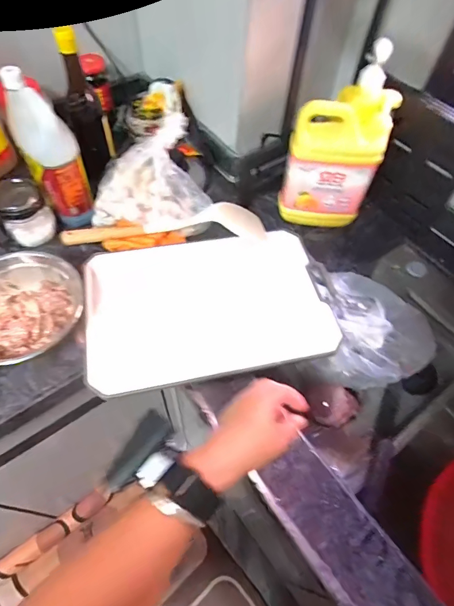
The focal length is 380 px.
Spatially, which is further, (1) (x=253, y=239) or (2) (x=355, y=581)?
(1) (x=253, y=239)

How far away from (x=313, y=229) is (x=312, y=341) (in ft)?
0.694

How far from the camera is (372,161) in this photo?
569mm

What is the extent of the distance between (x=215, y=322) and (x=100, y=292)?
0.192m

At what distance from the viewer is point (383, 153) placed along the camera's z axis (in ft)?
1.822

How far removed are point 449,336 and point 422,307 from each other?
63 millimetres

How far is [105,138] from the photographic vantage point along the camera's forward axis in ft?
2.242

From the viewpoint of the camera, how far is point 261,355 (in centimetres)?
61.3

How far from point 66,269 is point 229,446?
0.384 m

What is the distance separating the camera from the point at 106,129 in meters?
0.680

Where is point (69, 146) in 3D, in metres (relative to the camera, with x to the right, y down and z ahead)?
(-0.231, -0.229, 0.561)

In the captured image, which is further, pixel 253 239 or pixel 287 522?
pixel 253 239

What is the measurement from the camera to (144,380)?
55.5 cm

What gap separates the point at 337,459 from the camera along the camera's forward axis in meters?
0.643

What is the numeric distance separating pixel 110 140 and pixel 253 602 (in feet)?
3.738

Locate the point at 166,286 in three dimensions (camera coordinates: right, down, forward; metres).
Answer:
(-0.103, -0.028, 0.653)

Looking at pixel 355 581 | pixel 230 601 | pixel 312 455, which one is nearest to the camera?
pixel 355 581

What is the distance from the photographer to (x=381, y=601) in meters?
0.421

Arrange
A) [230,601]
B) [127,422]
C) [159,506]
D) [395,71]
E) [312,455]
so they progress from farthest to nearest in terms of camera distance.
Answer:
1. [127,422]
2. [230,601]
3. [395,71]
4. [312,455]
5. [159,506]

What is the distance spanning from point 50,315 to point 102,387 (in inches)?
5.62

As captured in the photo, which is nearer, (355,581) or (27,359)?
(355,581)

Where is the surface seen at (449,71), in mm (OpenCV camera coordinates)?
(312, -324, 535)

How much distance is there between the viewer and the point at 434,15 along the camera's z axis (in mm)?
518
